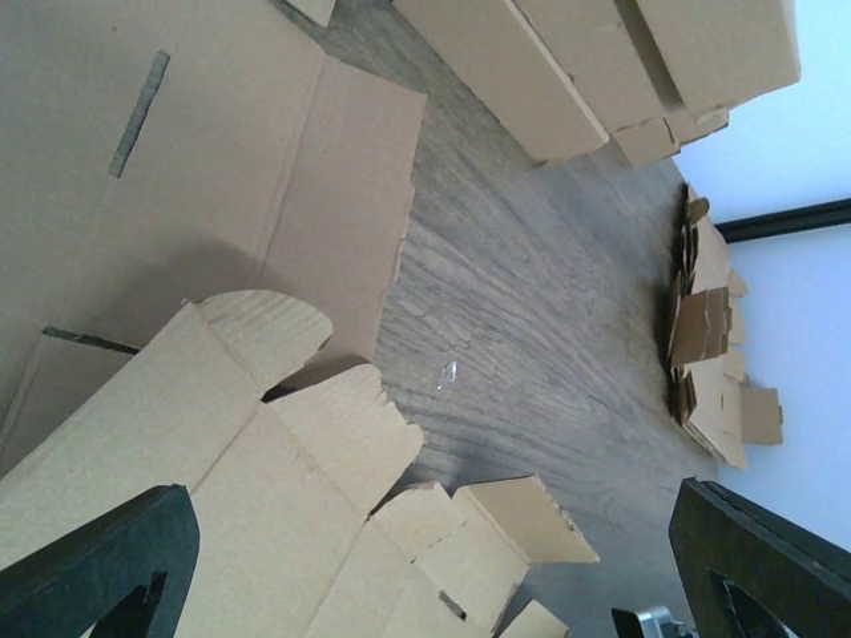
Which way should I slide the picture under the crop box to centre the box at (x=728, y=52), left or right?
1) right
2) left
2) left
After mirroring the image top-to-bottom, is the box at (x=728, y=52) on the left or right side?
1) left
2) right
2) right
